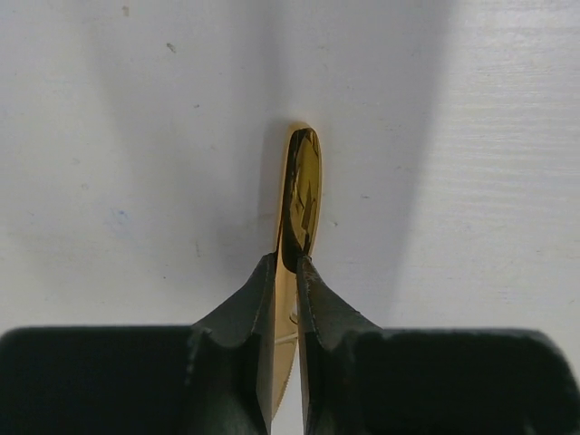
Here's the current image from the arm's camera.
Point (280, 171) lies at roughly 13.3 cm from the camera.
Between point (286, 153) and point (500, 306), the distance is 11.6 cm.
Looking at point (300, 422) and point (523, 19), the one further back is point (300, 422).
Point (17, 269) appears at a camera distance of 18.8 cm.
Of the two, point (500, 306) and point (286, 153), the one nearest the camera is point (286, 153).
The camera's distance to point (63, 84) comes out to 12.5 cm.
The distance from point (523, 19) to point (17, 269) is 24.3 cm.
